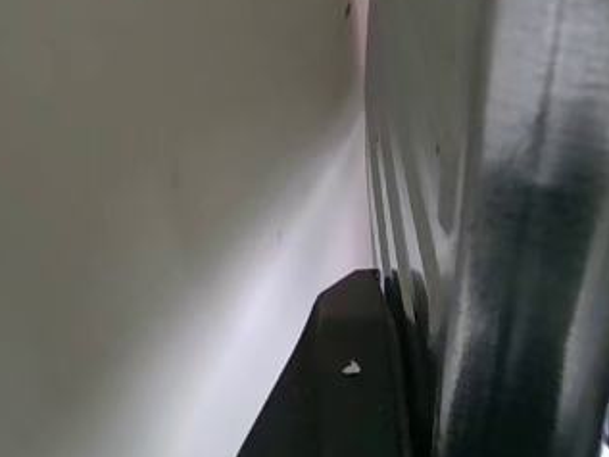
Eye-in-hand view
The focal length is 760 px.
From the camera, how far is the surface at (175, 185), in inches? Approximately 4.4 inches.
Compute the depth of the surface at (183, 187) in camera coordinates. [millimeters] Estimated at 113 millimeters.
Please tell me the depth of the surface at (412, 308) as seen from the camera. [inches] Roughly 3.0 inches.
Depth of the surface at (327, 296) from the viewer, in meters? It's about 0.098 meters away.
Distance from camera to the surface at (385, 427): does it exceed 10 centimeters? no
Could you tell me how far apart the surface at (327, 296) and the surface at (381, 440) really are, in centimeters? roughly 3.3 centimeters
